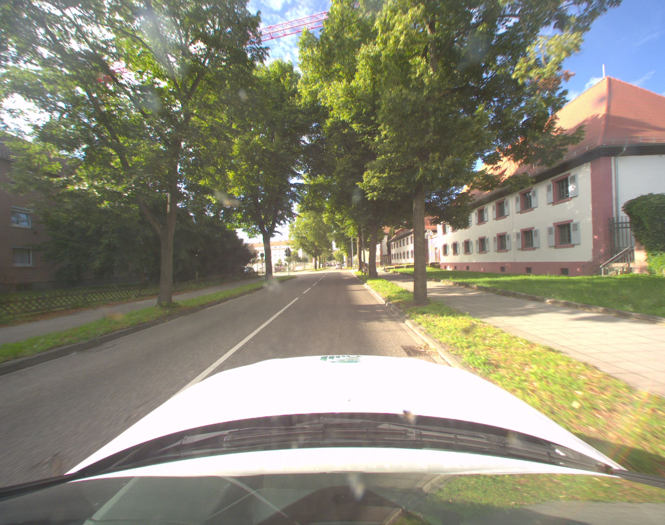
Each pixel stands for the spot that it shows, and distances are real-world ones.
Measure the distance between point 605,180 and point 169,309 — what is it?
2221 centimetres

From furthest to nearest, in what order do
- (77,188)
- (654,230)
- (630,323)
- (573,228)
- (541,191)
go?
1. (541,191)
2. (573,228)
3. (654,230)
4. (77,188)
5. (630,323)

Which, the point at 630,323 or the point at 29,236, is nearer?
the point at 630,323

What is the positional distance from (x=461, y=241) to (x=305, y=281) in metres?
20.4

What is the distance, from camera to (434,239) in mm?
39498

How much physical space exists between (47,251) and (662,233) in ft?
111

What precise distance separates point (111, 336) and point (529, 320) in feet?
30.8

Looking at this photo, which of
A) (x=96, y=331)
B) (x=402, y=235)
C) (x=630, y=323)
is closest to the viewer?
(x=630, y=323)

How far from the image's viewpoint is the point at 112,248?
16211 mm

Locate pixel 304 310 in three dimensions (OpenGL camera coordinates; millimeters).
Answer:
(-1054, -1573, -8018)

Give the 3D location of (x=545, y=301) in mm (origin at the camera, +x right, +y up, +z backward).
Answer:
(5931, -1142, -7091)

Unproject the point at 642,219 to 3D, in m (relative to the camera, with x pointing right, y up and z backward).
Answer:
(14.47, 1.94, -11.78)

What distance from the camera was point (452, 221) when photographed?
17946 mm

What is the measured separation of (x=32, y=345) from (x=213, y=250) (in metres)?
19.1

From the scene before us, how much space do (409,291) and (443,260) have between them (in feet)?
91.7

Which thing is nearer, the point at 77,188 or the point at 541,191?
the point at 77,188

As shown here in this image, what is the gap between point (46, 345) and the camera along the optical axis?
4.88 m

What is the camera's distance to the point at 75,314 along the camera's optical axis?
832 centimetres

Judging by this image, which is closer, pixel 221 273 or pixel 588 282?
pixel 588 282

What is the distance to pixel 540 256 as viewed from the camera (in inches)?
727

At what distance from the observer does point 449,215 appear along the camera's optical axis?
17.6 metres

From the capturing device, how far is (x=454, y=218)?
616 inches

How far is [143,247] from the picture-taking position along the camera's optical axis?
18.2m
